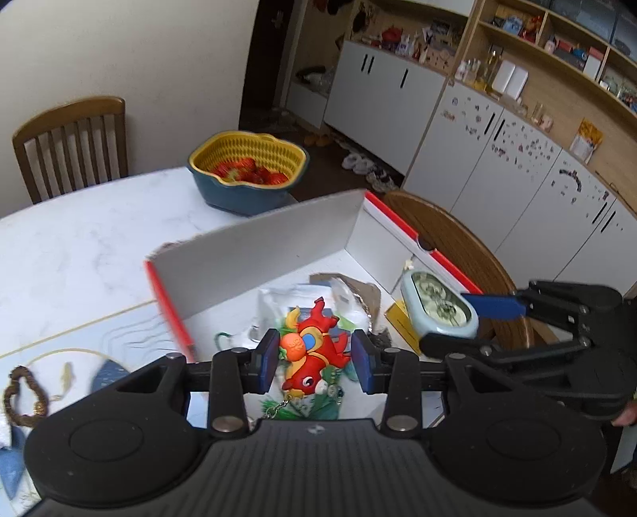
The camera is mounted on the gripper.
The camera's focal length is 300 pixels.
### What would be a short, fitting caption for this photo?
Gripper reaching for a red toy

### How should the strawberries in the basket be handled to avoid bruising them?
Gently, without squeezing

### Estimate the camera's range to the spot at pixel 342,163. No need to be exact. Write numbers in words.
two hundred twenty-eight centimetres

### distance from camera to the red toy keychain at 315,350? No need to be exact. Write numbers in words.
fourteen centimetres

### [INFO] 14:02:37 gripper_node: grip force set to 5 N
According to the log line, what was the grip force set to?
5 N

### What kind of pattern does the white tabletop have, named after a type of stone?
Marble

### Quick one: the spot at pixel 308,11 or the table at 80,239, which is farther out from the camera?
the spot at pixel 308,11

